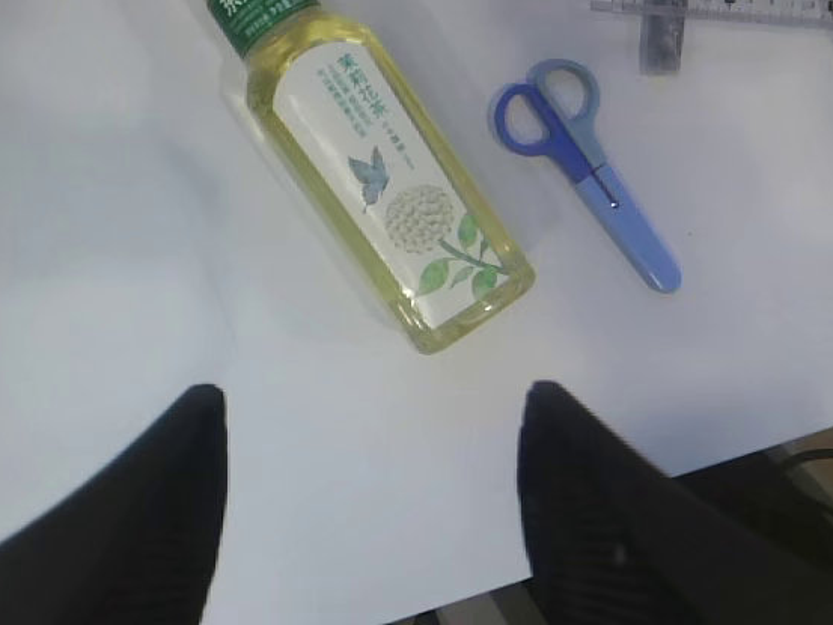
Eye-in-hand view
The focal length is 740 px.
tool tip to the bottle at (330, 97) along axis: 18.4 centimeters.
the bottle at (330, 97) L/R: Left.
